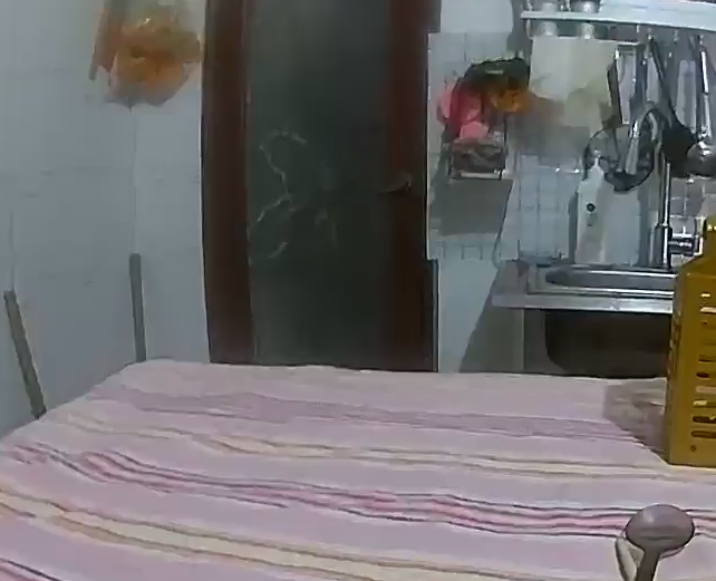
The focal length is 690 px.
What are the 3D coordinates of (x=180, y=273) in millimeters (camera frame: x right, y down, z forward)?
(-516, -61, 1957)

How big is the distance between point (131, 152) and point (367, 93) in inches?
28.08

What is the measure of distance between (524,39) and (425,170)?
1.374 ft

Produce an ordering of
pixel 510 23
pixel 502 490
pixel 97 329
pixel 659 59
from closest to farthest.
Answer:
pixel 502 490 → pixel 659 59 → pixel 510 23 → pixel 97 329

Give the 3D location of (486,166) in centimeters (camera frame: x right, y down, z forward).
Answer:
(29.0, -29.3, 157.7)

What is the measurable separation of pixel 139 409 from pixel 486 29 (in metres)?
1.428

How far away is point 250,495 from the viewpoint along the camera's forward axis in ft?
1.286

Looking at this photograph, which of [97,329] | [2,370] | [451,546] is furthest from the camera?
[97,329]

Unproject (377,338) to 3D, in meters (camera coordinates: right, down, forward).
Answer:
(0.052, 0.128, 1.855)

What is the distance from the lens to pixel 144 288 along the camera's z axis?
1988mm

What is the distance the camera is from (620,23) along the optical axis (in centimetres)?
152.3

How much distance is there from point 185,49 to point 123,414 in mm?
1529

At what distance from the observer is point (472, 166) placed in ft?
5.278

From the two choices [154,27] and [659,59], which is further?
[154,27]

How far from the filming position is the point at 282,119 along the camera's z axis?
1842 millimetres

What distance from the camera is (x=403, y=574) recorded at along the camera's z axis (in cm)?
29.9

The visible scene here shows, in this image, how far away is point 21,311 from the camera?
148.0cm

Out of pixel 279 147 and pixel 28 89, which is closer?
pixel 28 89

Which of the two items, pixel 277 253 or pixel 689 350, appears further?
pixel 277 253

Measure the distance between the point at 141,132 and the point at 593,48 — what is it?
4.091 ft

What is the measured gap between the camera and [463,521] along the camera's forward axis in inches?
13.71

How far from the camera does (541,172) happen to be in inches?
65.81

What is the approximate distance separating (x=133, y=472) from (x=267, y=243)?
1.498 metres
